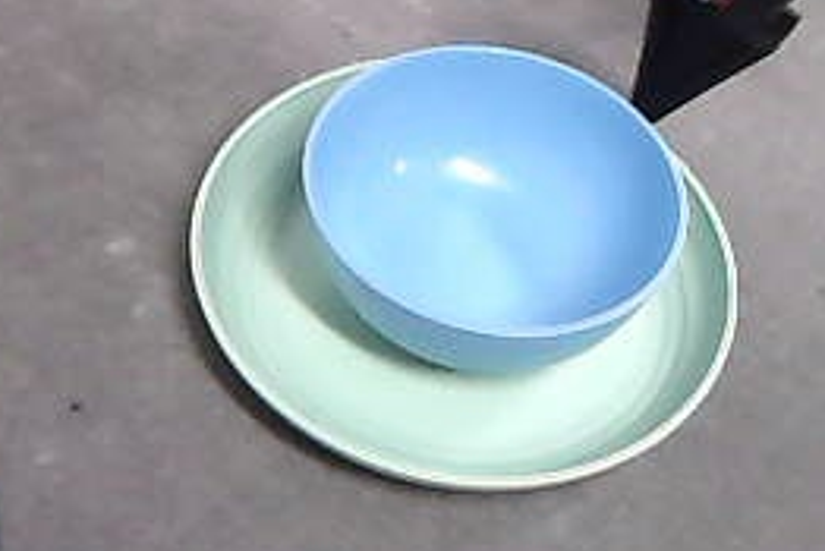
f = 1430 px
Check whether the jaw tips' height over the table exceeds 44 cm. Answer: No.
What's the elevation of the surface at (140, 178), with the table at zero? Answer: Its height is 0.0 cm.
